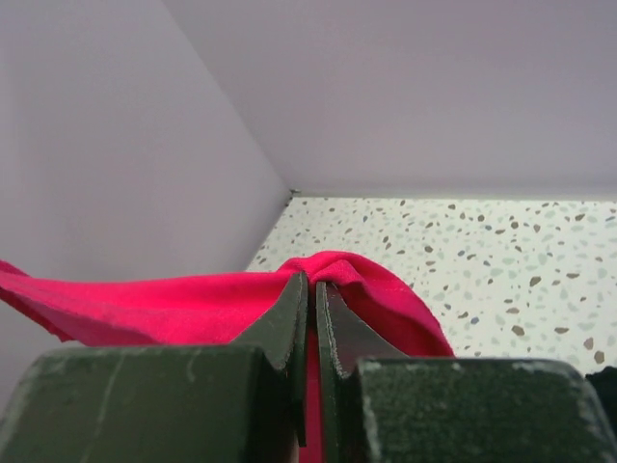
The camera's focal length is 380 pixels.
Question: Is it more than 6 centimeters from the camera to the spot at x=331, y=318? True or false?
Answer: true

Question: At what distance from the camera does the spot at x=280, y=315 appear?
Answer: about 9.8 centimeters

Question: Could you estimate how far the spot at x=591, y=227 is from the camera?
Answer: about 68.7 centimeters

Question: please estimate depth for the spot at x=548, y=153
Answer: about 72.3 centimeters

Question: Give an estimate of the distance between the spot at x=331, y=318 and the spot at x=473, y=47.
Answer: about 69.1 centimeters

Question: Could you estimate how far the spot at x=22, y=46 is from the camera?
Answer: about 68.5 centimeters

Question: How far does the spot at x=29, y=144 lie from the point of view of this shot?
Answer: about 70.2 centimeters

